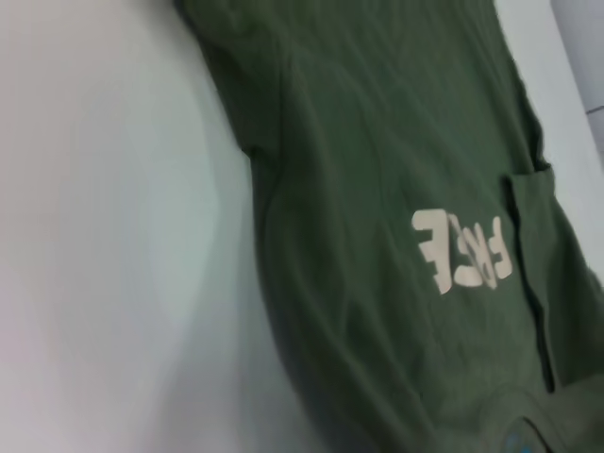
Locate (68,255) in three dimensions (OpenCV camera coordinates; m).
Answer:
(-0.071, 0.008, 0.180)

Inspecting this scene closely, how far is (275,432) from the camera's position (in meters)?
0.23

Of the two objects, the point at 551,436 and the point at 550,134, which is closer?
the point at 551,436

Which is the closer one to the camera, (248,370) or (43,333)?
(43,333)

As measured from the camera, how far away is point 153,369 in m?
0.19

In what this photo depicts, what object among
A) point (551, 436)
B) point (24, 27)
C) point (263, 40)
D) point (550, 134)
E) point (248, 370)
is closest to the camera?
point (24, 27)

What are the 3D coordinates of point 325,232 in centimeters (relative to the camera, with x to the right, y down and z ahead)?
(1.3, 0.1, 25.0)

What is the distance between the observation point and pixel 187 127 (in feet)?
0.77

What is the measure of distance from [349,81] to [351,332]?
148 mm

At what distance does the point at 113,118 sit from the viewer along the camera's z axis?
208 mm

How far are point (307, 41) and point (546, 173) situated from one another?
0.33 metres

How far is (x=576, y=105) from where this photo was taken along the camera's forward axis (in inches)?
32.57

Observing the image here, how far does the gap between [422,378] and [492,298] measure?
0.441ft

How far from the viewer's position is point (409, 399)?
262 millimetres

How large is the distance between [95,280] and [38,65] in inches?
2.93

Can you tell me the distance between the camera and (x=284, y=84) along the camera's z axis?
0.26 metres

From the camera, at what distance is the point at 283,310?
246mm
